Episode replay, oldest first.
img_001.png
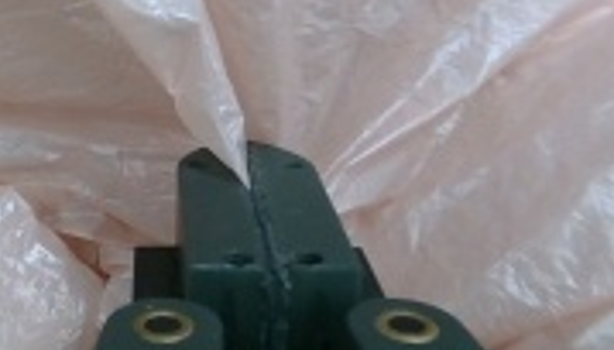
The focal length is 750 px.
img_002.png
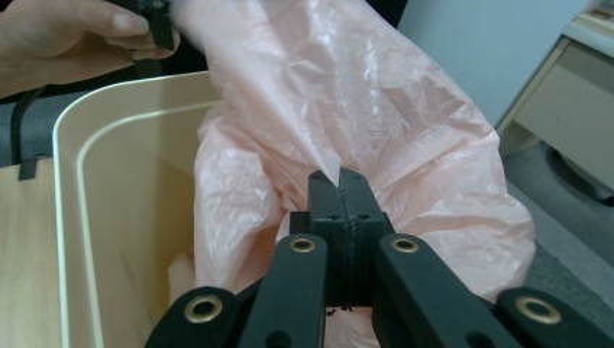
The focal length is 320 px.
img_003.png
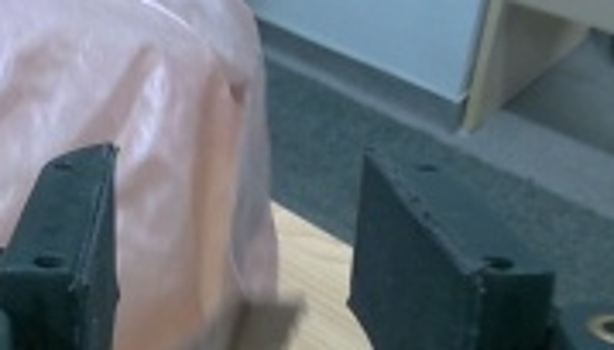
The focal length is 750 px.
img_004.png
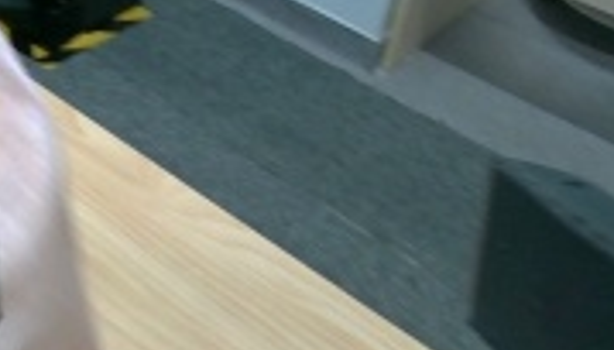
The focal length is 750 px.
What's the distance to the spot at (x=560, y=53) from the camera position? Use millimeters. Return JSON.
{"estimate_mm": 1865}
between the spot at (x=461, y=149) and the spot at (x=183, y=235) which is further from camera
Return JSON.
{"estimate": "spot at (x=461, y=149)"}
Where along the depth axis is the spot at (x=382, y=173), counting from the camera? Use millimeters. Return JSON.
{"estimate_mm": 1475}
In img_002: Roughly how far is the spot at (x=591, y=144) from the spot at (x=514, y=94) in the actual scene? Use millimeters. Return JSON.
{"estimate_mm": 317}
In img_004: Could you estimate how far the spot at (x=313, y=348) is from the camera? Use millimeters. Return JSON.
{"estimate_mm": 482}
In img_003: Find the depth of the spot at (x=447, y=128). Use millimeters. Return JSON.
{"estimate_mm": 1744}
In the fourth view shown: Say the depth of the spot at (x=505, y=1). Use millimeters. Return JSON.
{"estimate_mm": 1994}
